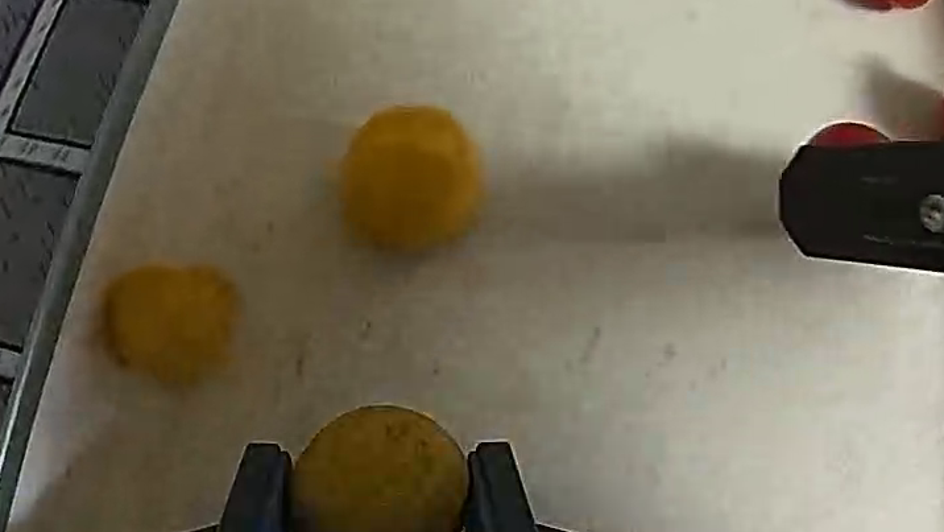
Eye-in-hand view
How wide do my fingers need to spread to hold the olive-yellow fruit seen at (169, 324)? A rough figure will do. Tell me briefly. Something like 22 millimetres.
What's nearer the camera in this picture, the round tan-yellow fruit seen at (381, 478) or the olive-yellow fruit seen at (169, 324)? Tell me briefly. The round tan-yellow fruit is closer to the camera.
